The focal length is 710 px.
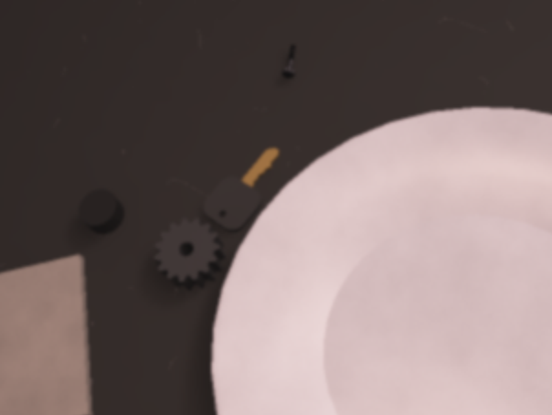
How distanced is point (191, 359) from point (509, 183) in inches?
6.70

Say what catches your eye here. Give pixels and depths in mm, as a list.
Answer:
- key (238, 196): 369 mm
- tile (11, 351): 354 mm
- plate (474, 350): 314 mm
- bolt (289, 70): 393 mm

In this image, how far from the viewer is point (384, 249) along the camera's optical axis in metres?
0.34

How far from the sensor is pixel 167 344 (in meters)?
0.34

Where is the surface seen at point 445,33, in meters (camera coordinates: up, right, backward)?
(0.091, 0.089, -0.391)

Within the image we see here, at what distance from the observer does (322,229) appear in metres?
0.34

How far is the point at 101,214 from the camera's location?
14.59 inches

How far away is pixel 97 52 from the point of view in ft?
1.43

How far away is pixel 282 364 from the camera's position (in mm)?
320

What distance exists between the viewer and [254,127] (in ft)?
1.28

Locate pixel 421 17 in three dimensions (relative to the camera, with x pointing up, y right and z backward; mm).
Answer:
(102, 78, -399)

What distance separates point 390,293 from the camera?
332mm
